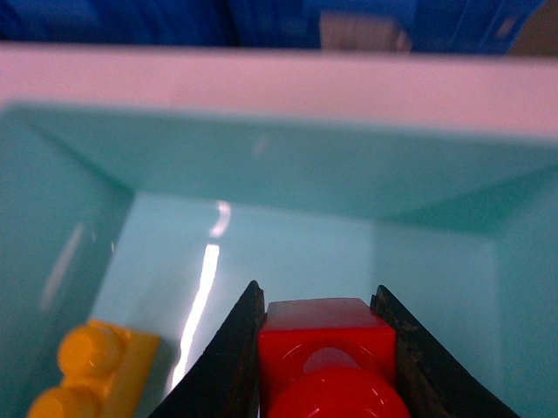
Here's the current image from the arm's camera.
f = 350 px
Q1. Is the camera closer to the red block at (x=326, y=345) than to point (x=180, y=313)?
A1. yes

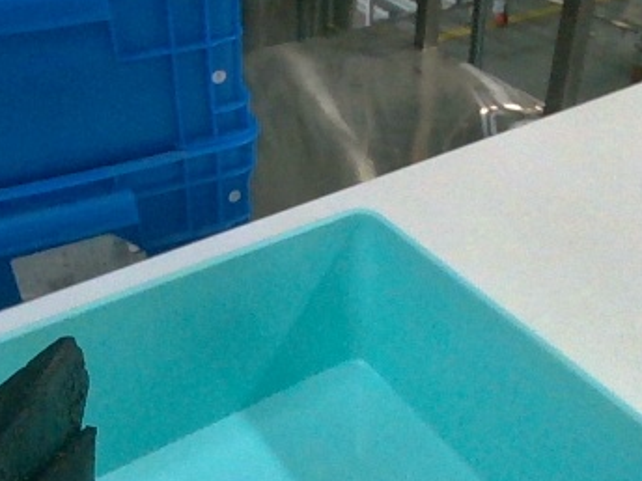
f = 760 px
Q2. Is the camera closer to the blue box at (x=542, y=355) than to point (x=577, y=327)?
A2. yes

